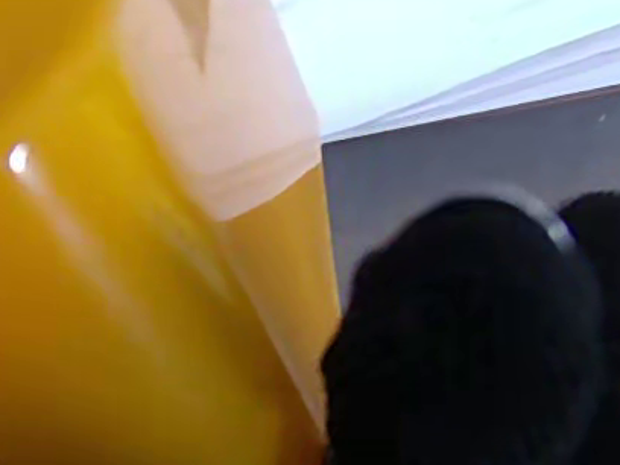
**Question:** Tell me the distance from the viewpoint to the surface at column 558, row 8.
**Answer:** 297 millimetres.

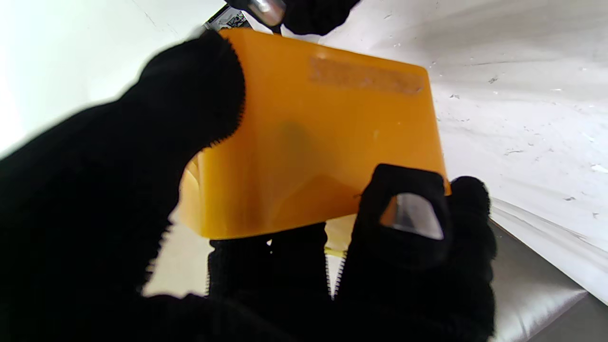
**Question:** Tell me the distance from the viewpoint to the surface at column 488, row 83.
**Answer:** 250 millimetres.

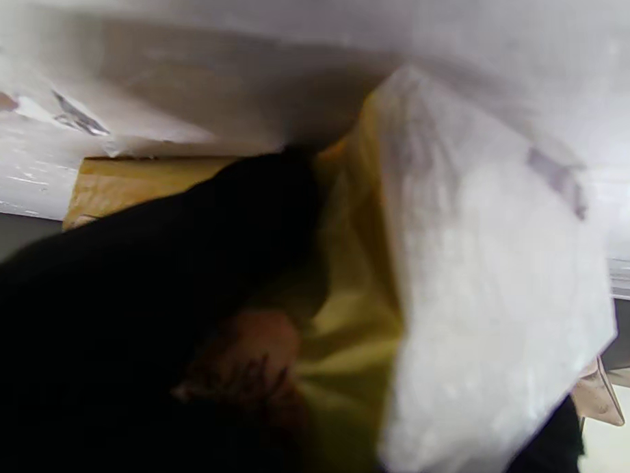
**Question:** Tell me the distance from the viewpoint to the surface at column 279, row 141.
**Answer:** 85 millimetres.

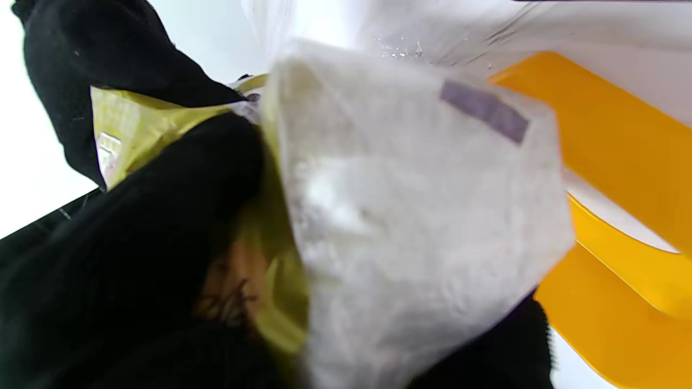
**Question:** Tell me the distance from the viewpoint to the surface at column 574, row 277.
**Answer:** 200 millimetres.

